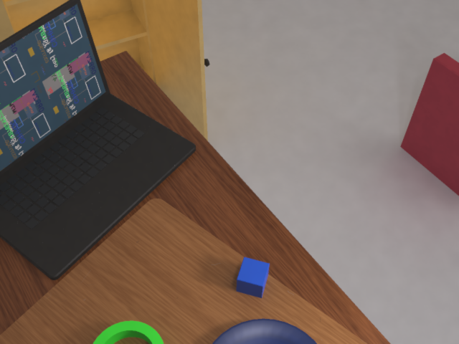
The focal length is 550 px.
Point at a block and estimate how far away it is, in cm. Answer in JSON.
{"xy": [252, 277], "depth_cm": 79.0}
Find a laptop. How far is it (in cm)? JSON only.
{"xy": [70, 144], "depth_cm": 98.5}
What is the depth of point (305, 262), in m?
0.850
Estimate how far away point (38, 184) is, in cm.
92.8
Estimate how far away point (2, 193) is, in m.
0.918
